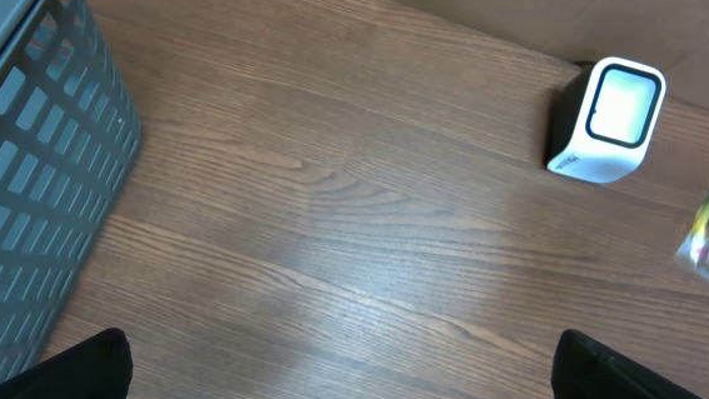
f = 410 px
Would the grey slatted plastic basket at (38, 119) remain out ahead of the end effector after it moves 20 inches forward? Answer yes or no.
Answer:
no
How far should you strafe to line up with the grey slatted plastic basket at (38, 119)?
Answer:
left 7.3 inches
